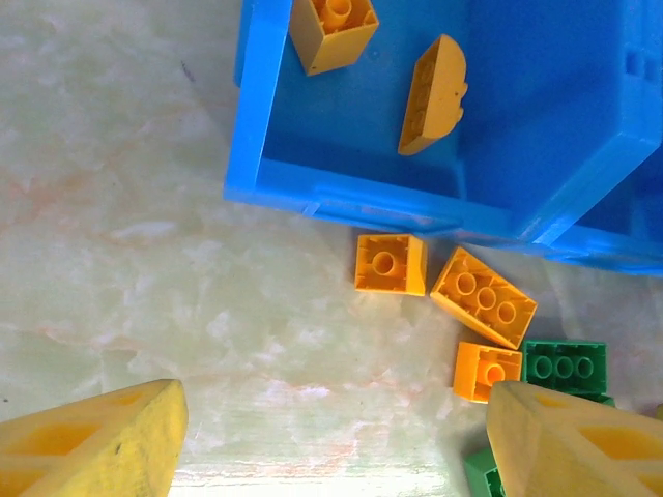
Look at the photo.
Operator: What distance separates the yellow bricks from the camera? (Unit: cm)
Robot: 24.3
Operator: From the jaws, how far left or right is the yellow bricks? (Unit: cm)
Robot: right: 8.8
